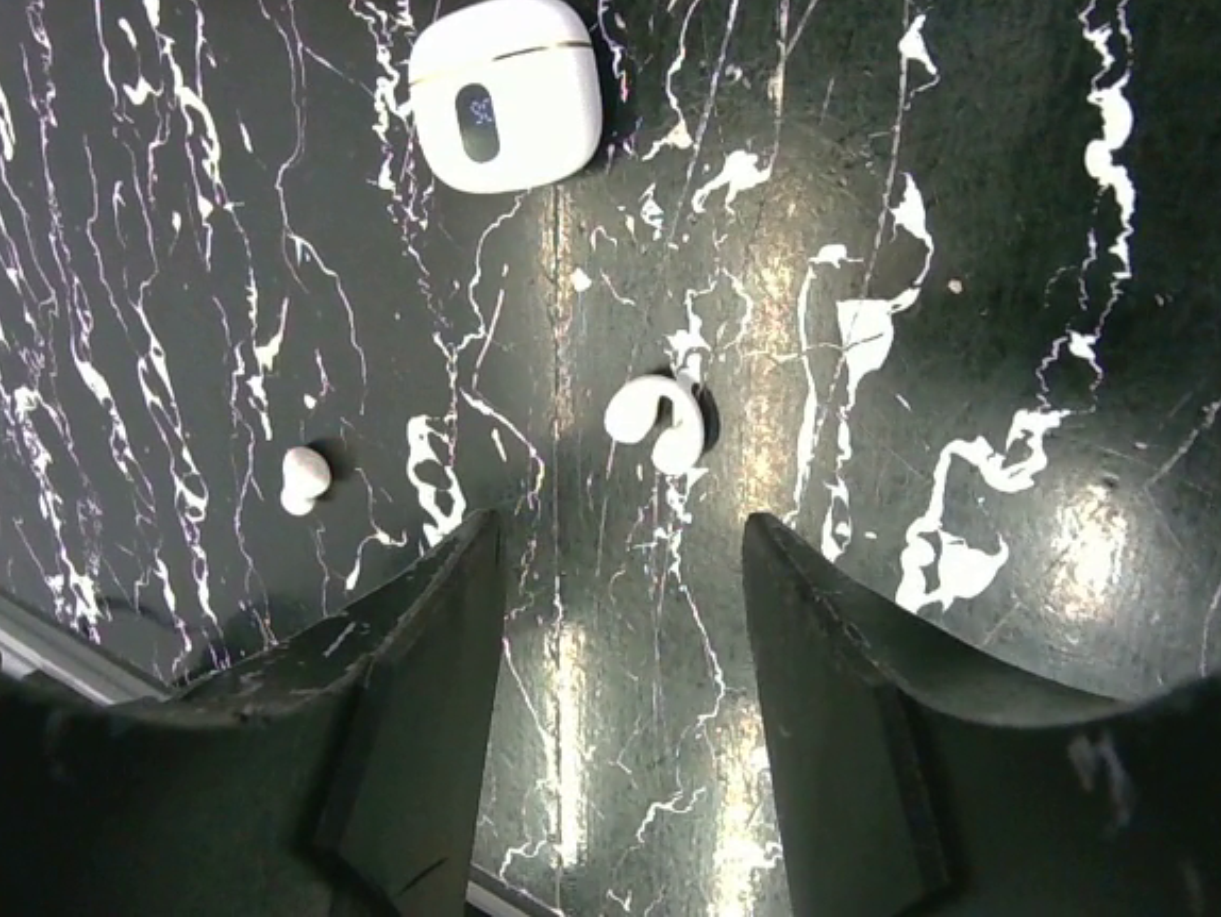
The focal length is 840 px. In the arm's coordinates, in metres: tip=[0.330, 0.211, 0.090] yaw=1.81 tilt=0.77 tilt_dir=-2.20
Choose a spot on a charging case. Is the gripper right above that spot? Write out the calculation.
Charging case: pixel (503, 67)
Where the gripper would land: (784, 410)
Gap right in the picture ≈ -0.063 m
Gap up in the picture ≈ 0.083 m
Picture right, in the arm's axes = (cos(yaw), sin(yaw)) = (cos(1.81), sin(1.81)) = (-0.237, 0.972)
Picture up, in the arm's axes = (-sin(yaw), cos(yaw)) = (-0.972, -0.237)
Move = gap right · picture right + gap up · picture up = -0.063 · (-0.237, 0.972) + 0.083 · (-0.972, -0.237) = (-0.066, -0.081) m
Goal = tip + move = (0.330, 0.211) + (-0.066, -0.081) = (0.264, 0.130) m
Length of the move = √((-0.066)² + (-0.081)²) = 0.104 m
Lined up (within 0.02 m)? 0.104 ≥ 0.02, so no
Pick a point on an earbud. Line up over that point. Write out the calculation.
Earbud: pixel (630, 415)
Where the gripper would land: (784, 410)
Gap right in the picture ≈ -0.039 m
Gap up in the picture ≈ -0.005 m
Picture right, in the arm's axes = (cos(yaw), sin(yaw)) = (cos(1.81), sin(1.81)) = (-0.237, 0.972)
Picture up, in the arm's axes = (-sin(yaw), cos(yaw)) = (-0.972, -0.237)
Move = gap right · picture right + gap up · picture up = -0.039 · (-0.237, 0.972) + (-0.005) · (-0.972, -0.237) = (0.014, -0.037) m
Goal = tip + move = (0.330, 0.211) + (0.014, -0.037) = (0.344, 0.174) m
Length of the move = √(0.014² + (-0.037)²) = 0.040 m
Lined up before moving (within 0.02 m)? 0.040 ≥ 0.02, so no
